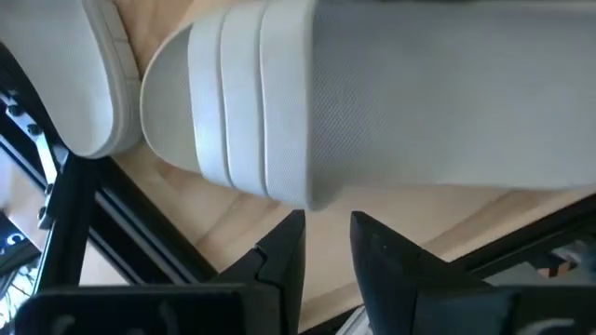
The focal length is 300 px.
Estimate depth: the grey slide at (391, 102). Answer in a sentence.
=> Looking through the camera, the grey slide at (391, 102) is about 5.9 in away.
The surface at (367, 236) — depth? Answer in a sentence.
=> From the look of it, the surface at (367, 236) is 3.3 in from the camera.
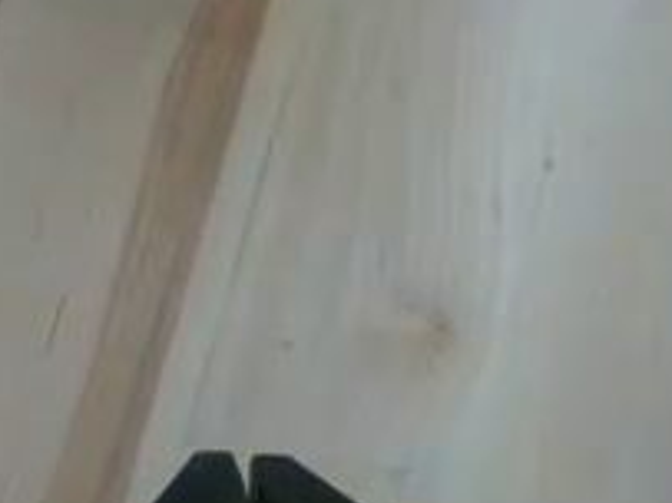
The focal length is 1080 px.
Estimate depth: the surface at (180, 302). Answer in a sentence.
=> Looking through the camera, the surface at (180, 302) is about 5.9 in away.
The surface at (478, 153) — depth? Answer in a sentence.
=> From the look of it, the surface at (478, 153) is 6.2 in from the camera.
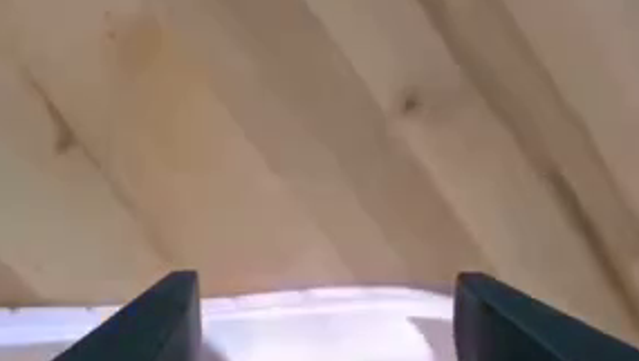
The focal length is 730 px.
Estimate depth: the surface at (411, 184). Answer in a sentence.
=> Looking through the camera, the surface at (411, 184) is about 10.6 in away.
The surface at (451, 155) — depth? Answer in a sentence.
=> From the look of it, the surface at (451, 155) is 10.7 in from the camera.
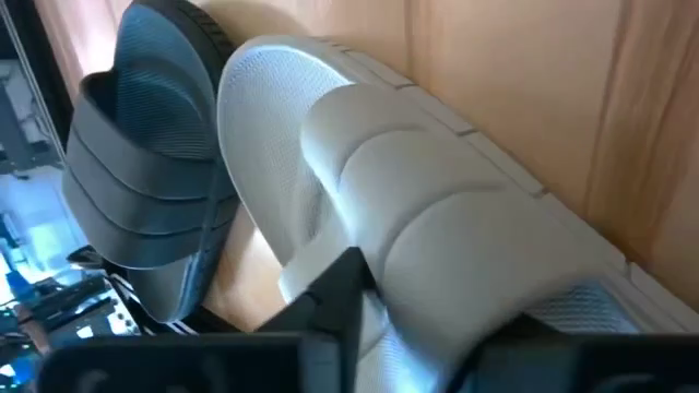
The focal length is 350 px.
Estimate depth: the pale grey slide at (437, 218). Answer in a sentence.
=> Looking through the camera, the pale grey slide at (437, 218) is about 3.0 in away.
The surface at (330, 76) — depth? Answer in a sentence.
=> From the look of it, the surface at (330, 76) is 4.3 in from the camera.
